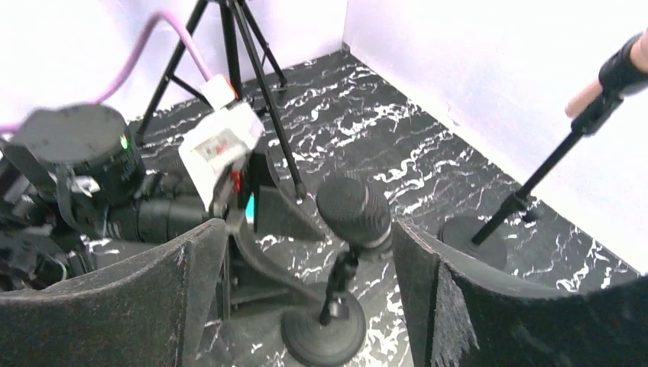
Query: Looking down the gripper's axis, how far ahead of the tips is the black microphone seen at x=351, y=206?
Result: 0.037 m
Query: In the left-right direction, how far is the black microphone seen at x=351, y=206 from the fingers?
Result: right by 0.025 m
